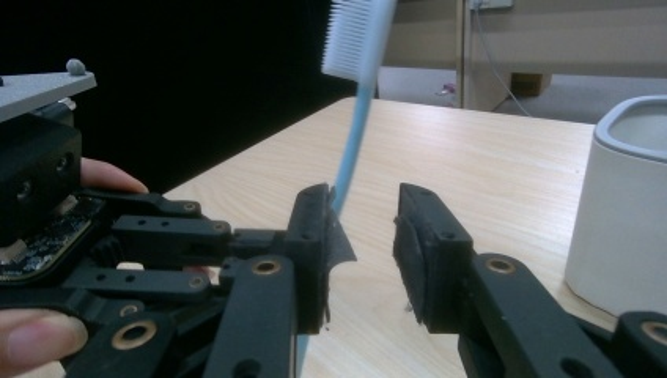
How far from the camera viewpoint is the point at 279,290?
0.06m

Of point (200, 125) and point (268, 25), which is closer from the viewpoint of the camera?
point (200, 125)

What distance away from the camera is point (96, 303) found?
11.2cm

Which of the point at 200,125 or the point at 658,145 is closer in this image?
the point at 658,145

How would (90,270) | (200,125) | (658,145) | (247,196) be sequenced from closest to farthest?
(90,270)
(658,145)
(247,196)
(200,125)

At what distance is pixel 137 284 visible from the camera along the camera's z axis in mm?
118

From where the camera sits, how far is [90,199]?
152 mm

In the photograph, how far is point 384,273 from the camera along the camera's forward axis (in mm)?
270

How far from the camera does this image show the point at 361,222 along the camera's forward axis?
327mm

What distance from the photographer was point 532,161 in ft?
1.18

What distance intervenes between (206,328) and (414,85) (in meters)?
2.58

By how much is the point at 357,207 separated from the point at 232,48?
1.05 metres

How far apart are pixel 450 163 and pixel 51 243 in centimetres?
35.4

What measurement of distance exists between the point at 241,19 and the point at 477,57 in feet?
3.32

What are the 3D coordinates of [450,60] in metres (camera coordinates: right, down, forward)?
(0.548, -0.597, 1.586)

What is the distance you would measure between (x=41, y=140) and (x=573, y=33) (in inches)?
62.50

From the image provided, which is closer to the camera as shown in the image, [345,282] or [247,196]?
[345,282]

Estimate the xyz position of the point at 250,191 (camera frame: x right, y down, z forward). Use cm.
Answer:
(-9.9, 0.3, 41.2)

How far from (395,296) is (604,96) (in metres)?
2.13

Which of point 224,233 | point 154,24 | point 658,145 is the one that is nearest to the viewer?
point 224,233

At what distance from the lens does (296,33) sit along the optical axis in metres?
1.36

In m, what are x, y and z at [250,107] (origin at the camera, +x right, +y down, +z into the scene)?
(-0.314, -0.309, 1.307)

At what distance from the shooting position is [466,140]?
16.52 inches
